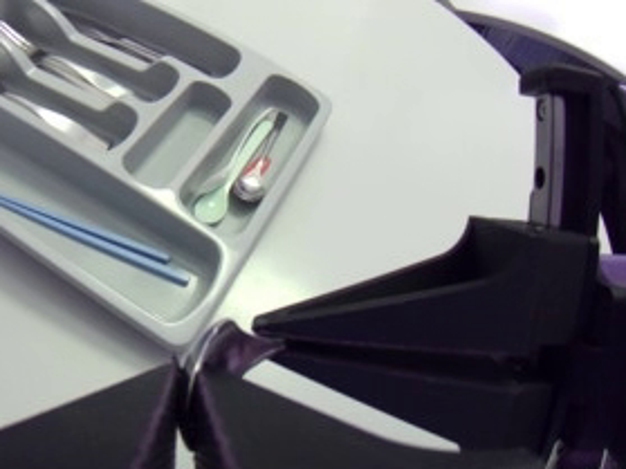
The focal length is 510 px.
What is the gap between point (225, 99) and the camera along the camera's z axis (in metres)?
0.43

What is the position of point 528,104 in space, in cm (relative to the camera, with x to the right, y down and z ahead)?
(31.6, -18.0, 66.9)

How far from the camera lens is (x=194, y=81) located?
16.74 inches

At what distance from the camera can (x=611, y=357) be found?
121 millimetres

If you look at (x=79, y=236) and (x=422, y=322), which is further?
(x=79, y=236)

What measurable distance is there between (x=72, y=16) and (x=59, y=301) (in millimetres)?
338

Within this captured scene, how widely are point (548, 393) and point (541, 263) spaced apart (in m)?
0.04

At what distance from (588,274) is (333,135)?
0.40 m

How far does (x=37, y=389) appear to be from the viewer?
0.30m

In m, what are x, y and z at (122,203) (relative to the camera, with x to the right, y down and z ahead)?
(-0.145, -0.025, 0.368)

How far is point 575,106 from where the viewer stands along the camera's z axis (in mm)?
133

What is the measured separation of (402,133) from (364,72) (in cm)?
9.4

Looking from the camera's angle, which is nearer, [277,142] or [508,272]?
[508,272]

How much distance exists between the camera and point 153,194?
356 millimetres

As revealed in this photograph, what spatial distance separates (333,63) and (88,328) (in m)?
0.40

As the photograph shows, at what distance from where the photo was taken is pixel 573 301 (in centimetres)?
12.5

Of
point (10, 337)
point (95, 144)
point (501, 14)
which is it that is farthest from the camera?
point (501, 14)

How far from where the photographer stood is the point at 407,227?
0.47 meters

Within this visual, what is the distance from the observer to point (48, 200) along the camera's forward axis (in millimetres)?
368

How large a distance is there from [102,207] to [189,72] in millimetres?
146

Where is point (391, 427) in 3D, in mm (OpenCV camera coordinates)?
(66, 145, 370)

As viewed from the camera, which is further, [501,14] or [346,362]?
[501,14]

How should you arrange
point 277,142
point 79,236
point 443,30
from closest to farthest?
point 79,236 → point 277,142 → point 443,30
